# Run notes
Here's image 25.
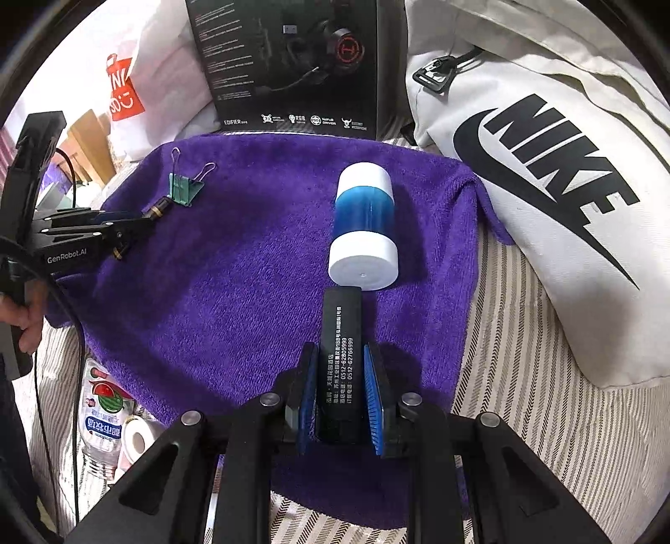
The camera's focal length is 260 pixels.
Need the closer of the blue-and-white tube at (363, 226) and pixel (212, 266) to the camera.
blue-and-white tube at (363, 226)

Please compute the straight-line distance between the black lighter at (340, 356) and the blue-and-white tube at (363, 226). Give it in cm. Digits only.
6.4

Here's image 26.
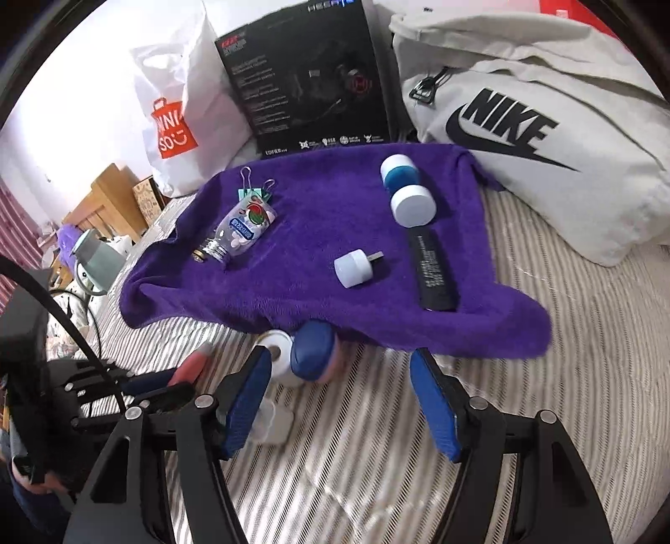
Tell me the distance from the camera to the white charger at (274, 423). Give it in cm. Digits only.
12.8

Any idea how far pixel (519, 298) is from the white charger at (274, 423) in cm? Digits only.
15.4

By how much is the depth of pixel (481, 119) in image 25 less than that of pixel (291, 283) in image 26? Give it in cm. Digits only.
9.0

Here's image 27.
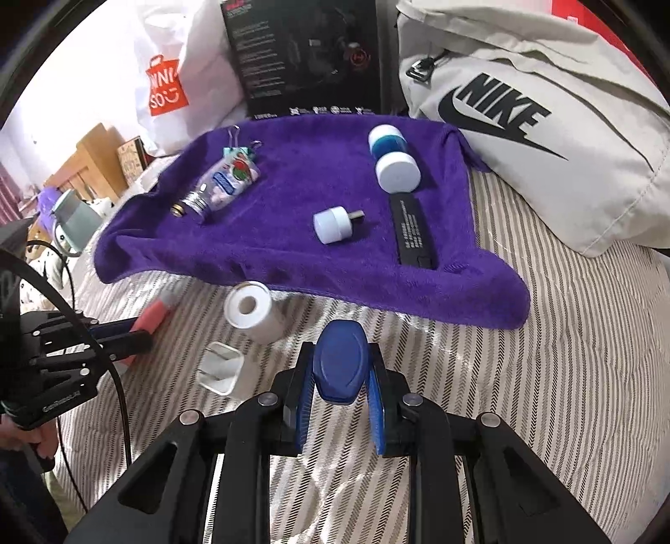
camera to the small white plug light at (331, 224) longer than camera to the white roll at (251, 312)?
Yes.

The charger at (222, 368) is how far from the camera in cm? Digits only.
12.4

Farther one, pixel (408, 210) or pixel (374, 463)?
pixel (408, 210)

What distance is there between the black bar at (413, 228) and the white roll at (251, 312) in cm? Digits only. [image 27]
12.0

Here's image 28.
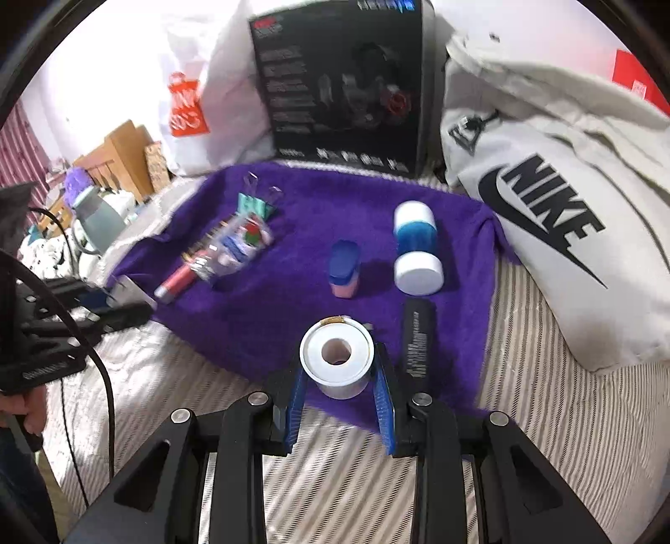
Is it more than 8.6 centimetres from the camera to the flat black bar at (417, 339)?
Yes.

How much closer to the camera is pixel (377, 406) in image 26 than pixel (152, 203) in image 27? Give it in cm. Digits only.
8.3

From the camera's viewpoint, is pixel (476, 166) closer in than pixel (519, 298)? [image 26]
No.

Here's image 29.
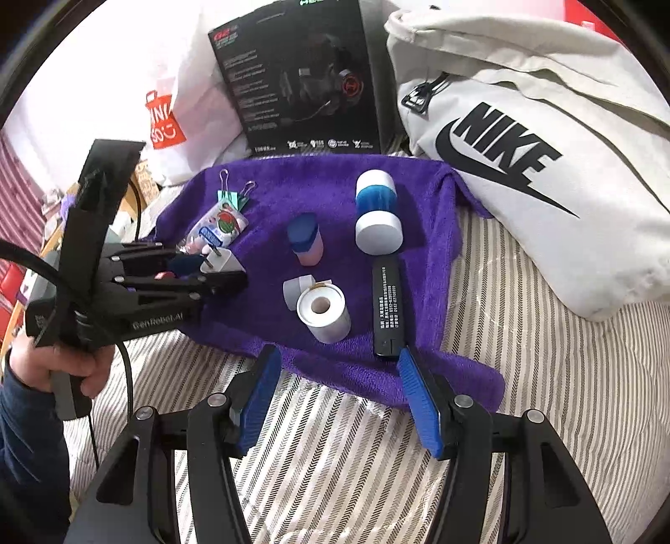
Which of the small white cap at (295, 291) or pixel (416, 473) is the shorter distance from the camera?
pixel (416, 473)

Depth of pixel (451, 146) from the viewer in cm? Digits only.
18.8

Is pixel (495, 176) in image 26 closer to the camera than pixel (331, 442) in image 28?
No.

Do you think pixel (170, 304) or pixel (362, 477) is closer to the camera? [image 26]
pixel (362, 477)

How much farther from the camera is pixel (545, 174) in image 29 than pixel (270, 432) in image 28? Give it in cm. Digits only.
5.0

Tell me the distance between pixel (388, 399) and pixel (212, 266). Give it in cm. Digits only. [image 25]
14.3

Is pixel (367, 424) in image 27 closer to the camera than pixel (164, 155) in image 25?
Yes.

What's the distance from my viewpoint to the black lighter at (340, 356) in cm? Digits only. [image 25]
11.7

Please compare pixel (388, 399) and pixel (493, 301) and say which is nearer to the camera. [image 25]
pixel (388, 399)

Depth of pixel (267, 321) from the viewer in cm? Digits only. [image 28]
19.8

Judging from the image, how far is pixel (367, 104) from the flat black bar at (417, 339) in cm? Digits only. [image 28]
25.0

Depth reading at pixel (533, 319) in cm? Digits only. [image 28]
17.5

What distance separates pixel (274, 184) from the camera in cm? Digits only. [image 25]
19.7

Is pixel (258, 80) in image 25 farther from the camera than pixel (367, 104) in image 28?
No.

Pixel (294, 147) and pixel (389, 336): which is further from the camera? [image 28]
pixel (294, 147)

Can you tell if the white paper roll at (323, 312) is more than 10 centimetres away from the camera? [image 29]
Yes.

